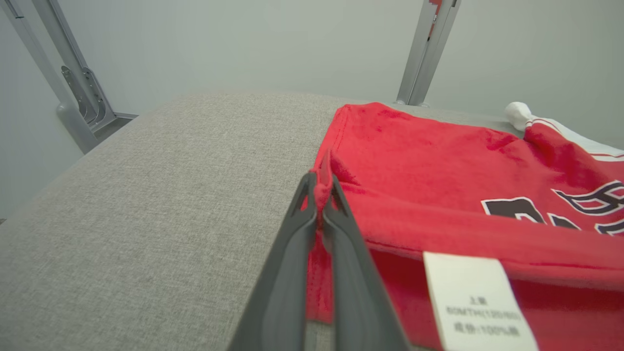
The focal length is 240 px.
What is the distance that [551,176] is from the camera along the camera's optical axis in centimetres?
21.0

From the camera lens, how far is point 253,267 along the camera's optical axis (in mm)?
149

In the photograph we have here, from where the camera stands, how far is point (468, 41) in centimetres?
53.2

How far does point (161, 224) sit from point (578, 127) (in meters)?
0.932

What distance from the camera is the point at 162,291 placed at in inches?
5.42

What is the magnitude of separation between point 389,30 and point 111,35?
0.761 m

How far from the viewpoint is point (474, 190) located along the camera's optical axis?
19.6cm

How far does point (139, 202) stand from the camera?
0.188 meters

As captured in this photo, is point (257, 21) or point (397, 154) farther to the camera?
point (257, 21)

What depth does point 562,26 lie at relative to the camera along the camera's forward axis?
1.565 feet

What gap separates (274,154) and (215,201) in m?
0.072

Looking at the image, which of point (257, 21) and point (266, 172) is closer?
point (266, 172)

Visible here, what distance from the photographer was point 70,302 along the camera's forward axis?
0.430ft

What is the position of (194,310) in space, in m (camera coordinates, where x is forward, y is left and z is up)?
(0.131, 0.067, -0.082)

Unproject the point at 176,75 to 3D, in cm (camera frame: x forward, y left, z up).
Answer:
(70.6, 40.8, 27.0)

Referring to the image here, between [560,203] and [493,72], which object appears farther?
[493,72]

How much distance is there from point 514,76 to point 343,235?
720mm
